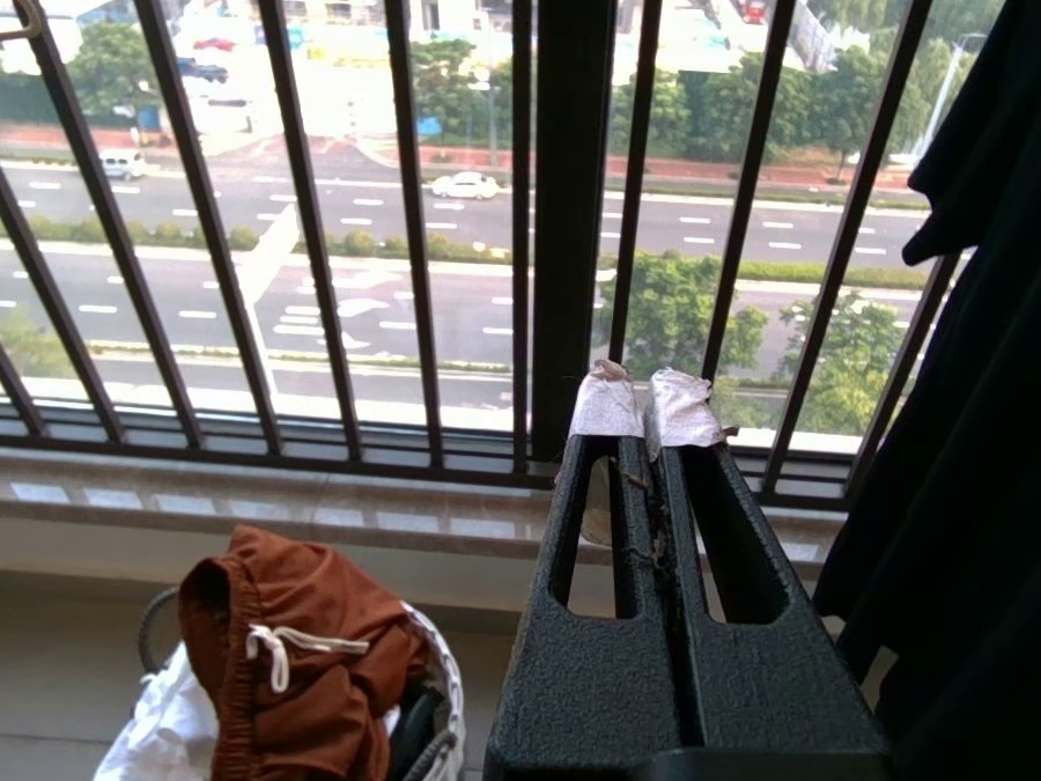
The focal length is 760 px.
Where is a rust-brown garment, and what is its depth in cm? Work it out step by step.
Pixel: (303, 742)
Opposite edges: (193, 668), (423, 668)
Span in the image = 423 - 193 = 230 px
Physical span ~ 24.5 cm
Depth = focal length * physical span / span in the image = 760 * 24.5 / 230 = 81.0 cm
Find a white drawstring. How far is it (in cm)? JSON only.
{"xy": [314, 643], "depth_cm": 80.8}
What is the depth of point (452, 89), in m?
0.816
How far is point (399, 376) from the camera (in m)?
1.115
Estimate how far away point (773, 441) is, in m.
1.116
